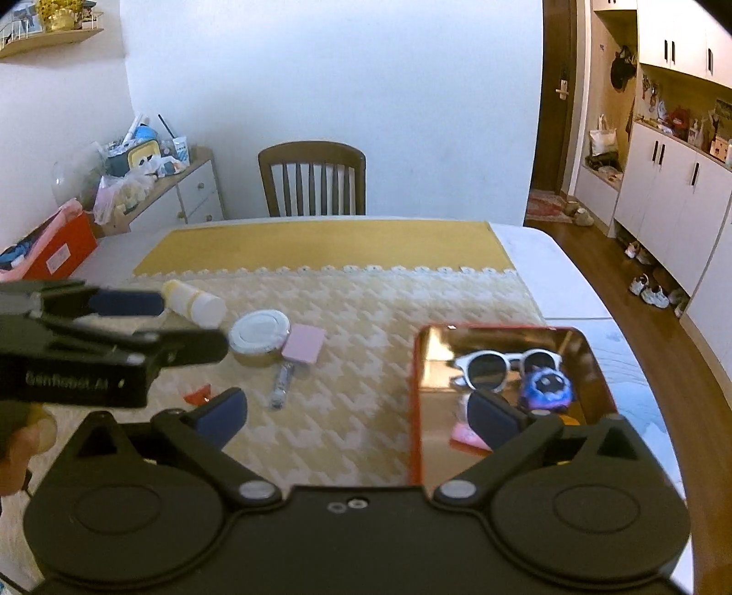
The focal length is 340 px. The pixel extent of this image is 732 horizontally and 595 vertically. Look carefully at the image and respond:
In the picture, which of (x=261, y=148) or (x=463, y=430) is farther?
(x=261, y=148)

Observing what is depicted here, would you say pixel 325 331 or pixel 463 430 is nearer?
pixel 463 430

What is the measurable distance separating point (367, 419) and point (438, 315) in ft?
0.564

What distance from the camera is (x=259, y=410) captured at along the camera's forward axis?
325 mm

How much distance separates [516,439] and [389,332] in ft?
1.086

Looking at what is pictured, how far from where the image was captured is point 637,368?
1.076 feet

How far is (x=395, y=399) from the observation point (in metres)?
0.331

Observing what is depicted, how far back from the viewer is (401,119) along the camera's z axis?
107.6 cm

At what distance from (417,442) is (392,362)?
132 millimetres

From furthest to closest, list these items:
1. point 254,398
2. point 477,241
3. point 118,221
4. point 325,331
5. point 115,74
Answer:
point 115,74
point 118,221
point 477,241
point 325,331
point 254,398

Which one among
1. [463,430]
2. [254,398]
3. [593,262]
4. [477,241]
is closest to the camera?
[463,430]

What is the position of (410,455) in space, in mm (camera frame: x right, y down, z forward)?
(45, 126, 281)

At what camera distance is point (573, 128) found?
2.180m

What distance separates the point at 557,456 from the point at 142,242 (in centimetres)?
81.2

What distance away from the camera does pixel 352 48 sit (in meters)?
0.908

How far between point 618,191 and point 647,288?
0.849 metres

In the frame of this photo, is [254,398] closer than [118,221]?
Yes

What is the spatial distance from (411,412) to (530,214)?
8.379 feet

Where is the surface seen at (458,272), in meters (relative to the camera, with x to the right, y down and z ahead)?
(0.147, -0.060, 0.489)

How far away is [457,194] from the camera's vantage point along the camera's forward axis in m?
1.260

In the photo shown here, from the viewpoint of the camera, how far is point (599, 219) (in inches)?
85.86

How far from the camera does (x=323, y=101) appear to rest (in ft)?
3.417

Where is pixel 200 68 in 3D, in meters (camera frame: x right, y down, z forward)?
(-0.595, -0.912, 0.923)
